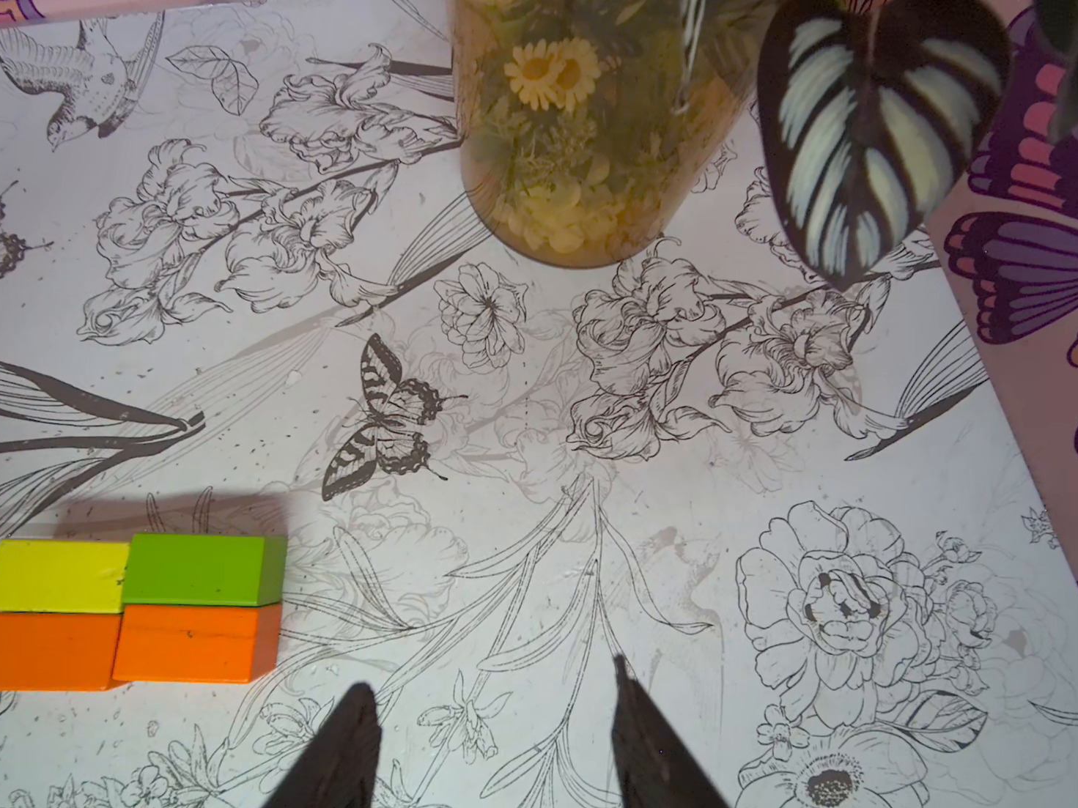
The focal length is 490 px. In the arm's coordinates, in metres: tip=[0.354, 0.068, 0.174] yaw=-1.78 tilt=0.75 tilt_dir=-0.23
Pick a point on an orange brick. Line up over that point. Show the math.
Orange brick: pixel (191, 645)
Going straight down, the gripper lands at: (491, 634)
Gap right in the image ≈ -0.134 m
Gap up in the image ≈ -0.002 m
Image right, in the arm's axes = (cos(yaw), sin(yaw)) = (cos(-1.78), sin(-1.78)) = (-0.208, -0.978)
Image up, in the arm's axes = (-sin(yaw), cos(yaw)) = (0.978, -0.208)
Move = gap right · image right + gap up · image up = -0.134 · (-0.208, -0.978) + (-0.002) · (0.978, -0.208) = (0.026, 0.131) m
New position = tip + move = (0.354, 0.068) + (0.026, 0.131) = (0.380, 0.199) m
Distance to move = √(0.026² + 0.131²) = 0.134 m
Already lined up (within 0.02 m)? 0.134 ≥ 0.02, so no
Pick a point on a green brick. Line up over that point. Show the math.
Green brick: pixel (181, 569)
Going straight down, the gripper lands at: (491, 634)
Gap right in the image ≈ -0.143 m
Gap up in the image ≈ 0.029 m
Image right, in the arm's axes = (cos(yaw), sin(yaw)) = (cos(-1.78), sin(-1.78)) = (-0.208, -0.978)
Image up, in the arm's axes = (-sin(yaw), cos(yaw)) = (0.978, -0.208)
Move = gap right · image right + gap up · image up = -0.143 · (-0.208, -0.978) + 0.029 · (0.978, -0.208) = (0.058, 0.134) m
New position = tip + move = (0.354, 0.068) + (0.058, 0.134) = (0.412, 0.202) m
Distance to move = √(0.058² + 0.134²) = 0.146 m
Already lined up (within 0.02 m)? 0.146 ≥ 0.02, so no
